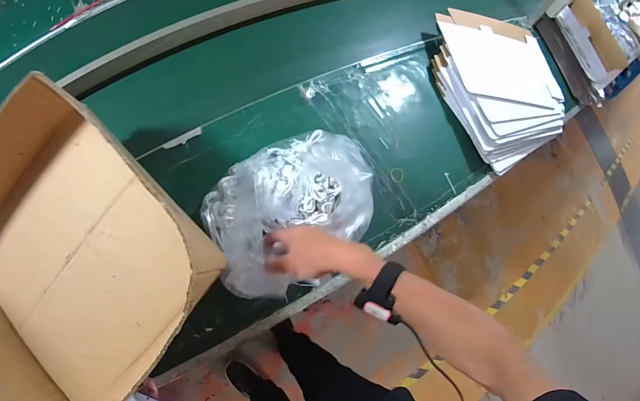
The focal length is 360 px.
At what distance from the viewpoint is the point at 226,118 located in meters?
0.73

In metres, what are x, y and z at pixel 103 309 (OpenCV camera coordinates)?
(-0.340, 0.170, 0.472)

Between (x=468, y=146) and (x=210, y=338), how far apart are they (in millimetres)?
736

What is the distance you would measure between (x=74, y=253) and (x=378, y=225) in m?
0.58

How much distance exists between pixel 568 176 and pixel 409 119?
1.91 meters

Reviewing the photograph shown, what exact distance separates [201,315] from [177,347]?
76 millimetres

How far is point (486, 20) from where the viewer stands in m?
0.94

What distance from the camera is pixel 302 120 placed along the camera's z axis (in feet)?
2.50

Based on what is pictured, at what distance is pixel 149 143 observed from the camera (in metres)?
0.68

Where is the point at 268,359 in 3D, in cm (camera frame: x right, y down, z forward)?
(-18.2, 59.0, 123.1)

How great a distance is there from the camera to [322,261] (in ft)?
1.52

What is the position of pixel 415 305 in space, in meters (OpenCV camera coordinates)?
(0.118, 0.124, 0.410)

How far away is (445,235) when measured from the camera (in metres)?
1.64

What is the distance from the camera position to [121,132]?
0.67 metres

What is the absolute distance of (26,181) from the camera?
49.2cm

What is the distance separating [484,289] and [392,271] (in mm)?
1420

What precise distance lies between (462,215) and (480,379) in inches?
57.30

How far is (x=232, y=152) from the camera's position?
0.70 metres

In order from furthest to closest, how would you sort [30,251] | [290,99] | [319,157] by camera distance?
[290,99] → [319,157] → [30,251]

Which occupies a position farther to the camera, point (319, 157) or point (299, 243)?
point (319, 157)

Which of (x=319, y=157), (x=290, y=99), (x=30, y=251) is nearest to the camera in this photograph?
(x=30, y=251)

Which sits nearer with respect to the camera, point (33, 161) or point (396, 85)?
point (33, 161)
